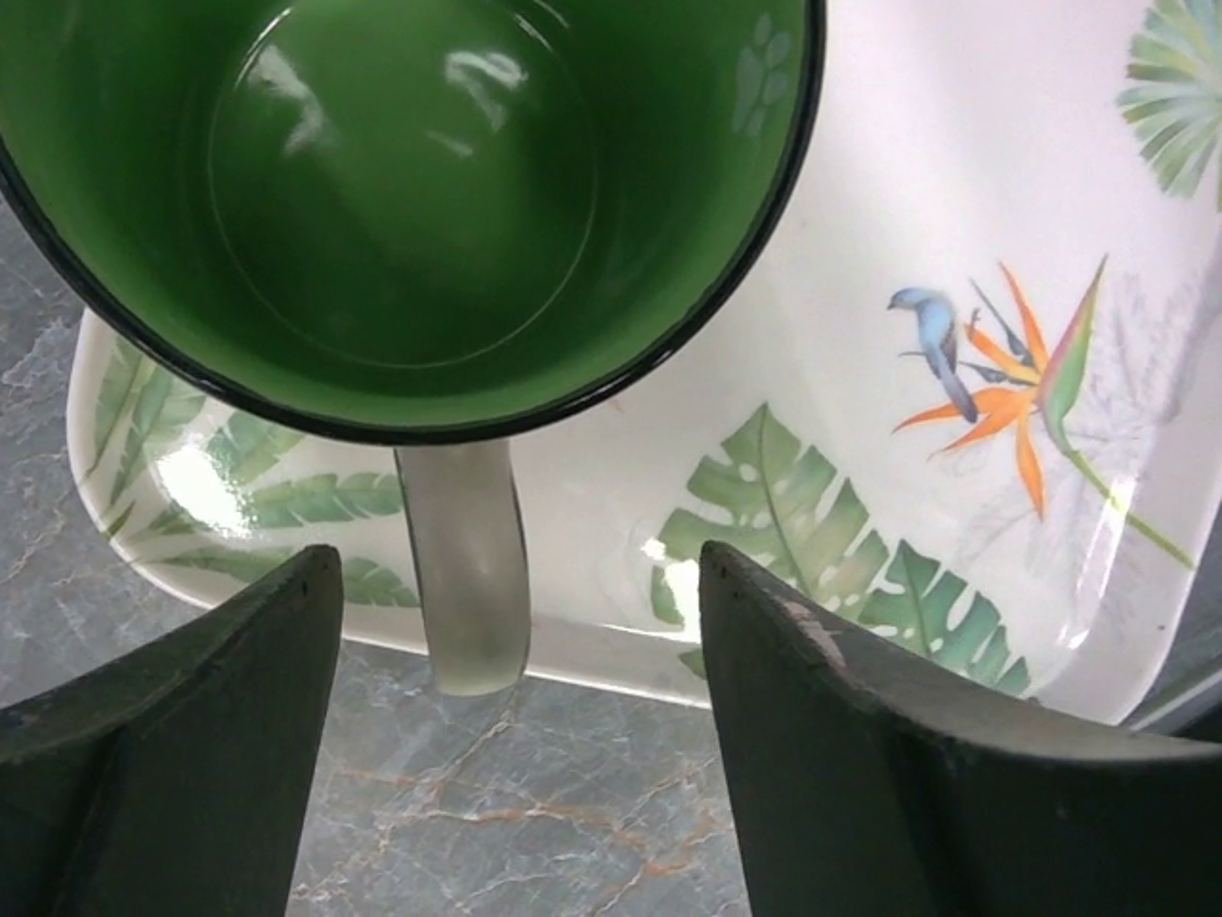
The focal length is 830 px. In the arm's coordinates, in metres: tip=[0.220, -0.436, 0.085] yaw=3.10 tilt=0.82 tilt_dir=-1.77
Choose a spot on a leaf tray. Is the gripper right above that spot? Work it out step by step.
Leaf tray: pixel (927, 209)
Spot straight below the gripper: (515, 564)
Gap right in the image: about 0.124 m
Gap up in the image: about 0.081 m
Image right, in the arm's axes = (cos(yaw), sin(yaw)) = (cos(3.10), sin(3.10)) = (-0.999, 0.042)
Image up, in the arm's axes = (-sin(yaw), cos(yaw)) = (-0.042, -0.999)
Move = gap right * image right + gap up * image up = 0.124 * (-0.999, 0.042) + 0.081 * (-0.042, -0.999) = (-0.127, -0.076) m
Goal = tip + move = (0.220, -0.436) + (-0.127, -0.076) = (0.093, -0.512) m
Distance to move = sqrt((-0.127)^2 + (-0.076)^2) = 0.148 m
Lined up (within 0.02 m)? 0.148 >= 0.02, so no
